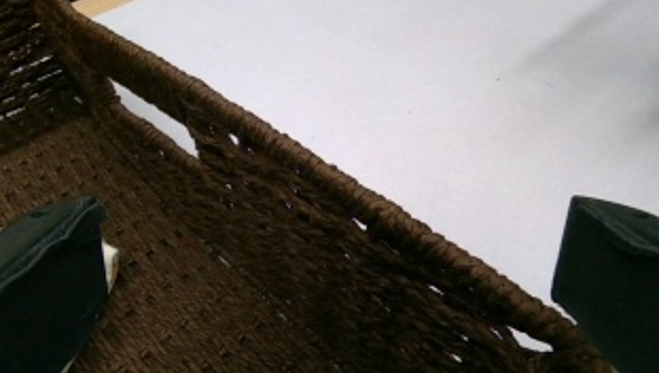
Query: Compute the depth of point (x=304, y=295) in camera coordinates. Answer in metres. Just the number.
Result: 0.197
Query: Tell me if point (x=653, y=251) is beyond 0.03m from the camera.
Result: Yes.
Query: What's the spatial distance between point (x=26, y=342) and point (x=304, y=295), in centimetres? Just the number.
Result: 14.1
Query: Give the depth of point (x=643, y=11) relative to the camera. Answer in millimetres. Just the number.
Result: 438
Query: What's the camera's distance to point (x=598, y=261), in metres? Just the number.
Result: 0.082
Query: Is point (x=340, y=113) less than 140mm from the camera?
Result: No.
